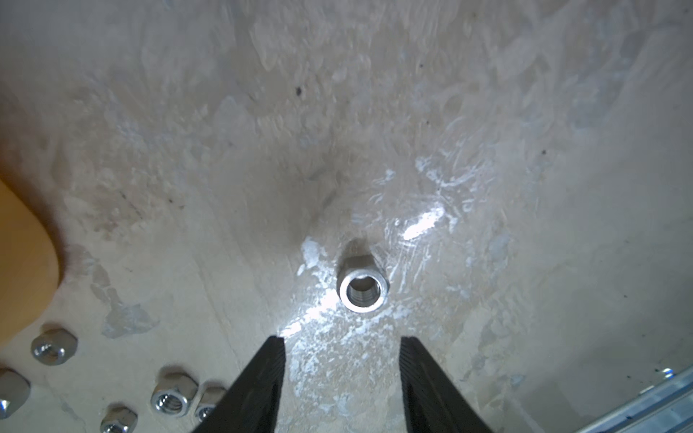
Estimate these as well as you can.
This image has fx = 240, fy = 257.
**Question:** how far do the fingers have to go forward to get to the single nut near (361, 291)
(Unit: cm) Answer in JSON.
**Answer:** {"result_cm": 3.8}

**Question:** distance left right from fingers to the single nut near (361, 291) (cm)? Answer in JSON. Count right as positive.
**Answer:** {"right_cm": 0.9}

